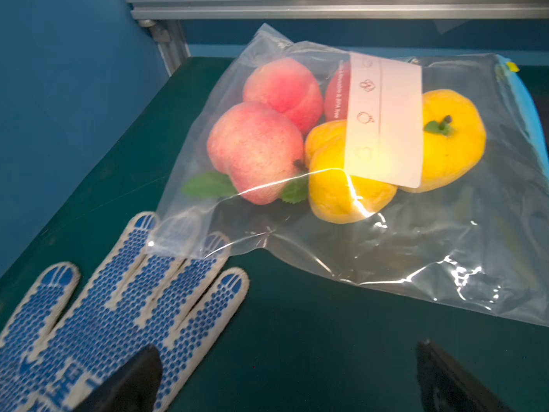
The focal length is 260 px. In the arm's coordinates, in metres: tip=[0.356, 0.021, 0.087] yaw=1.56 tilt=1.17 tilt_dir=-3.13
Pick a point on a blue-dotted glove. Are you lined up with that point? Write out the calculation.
Blue-dotted glove: pixel (113, 308)
Spot straight below the gripper: (294, 380)
Offset right in the picture ≈ -0.127 m
Offset up in the picture ≈ 0.042 m
Picture right, in the arm's axes = (cos(yaw), sin(yaw)) = (cos(1.56), sin(1.56)) = (0.011, 1.000)
Picture up, in the arm's axes = (-sin(yaw), cos(yaw)) = (-1.000, 0.011)
Move = offset right × picture right + offset up × picture up = -0.127 × (0.011, 1.000) + 0.042 × (-1.000, 0.011) = (-0.043, -0.127) m
Goal = tip + move = (0.356, 0.021) + (-0.043, -0.127) = (0.313, -0.106) m
Distance to move = √((-0.043)² + (-0.127)²) = 0.134 m
Lined up (within 0.02 m)? 0.134 ≥ 0.02, so no
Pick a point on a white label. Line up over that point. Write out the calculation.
White label: pixel (383, 119)
Spot straight below the gripper: (294, 380)
Offset right in the picture ≈ 0.061 m
Offset up in the picture ≈ 0.118 m
Picture right, in the arm's axes = (cos(yaw), sin(yaw)) = (cos(1.56), sin(1.56)) = (0.011, 1.000)
Picture up, in the arm's axes = (-sin(yaw), cos(yaw)) = (-1.000, 0.011)
Move = offset right × picture right + offset up × picture up = 0.061 × (0.011, 1.000) + 0.118 × (-1.000, 0.011) = (-0.117, 0.062) m
Goal = tip + move = (0.356, 0.021) + (-0.117, 0.062) = (0.239, 0.083) m
Distance to move = √((-0.117)² + 0.062²) = 0.132 m
Lined up to begin with (within 0.02 m)? 0.132 ≥ 0.02, so no
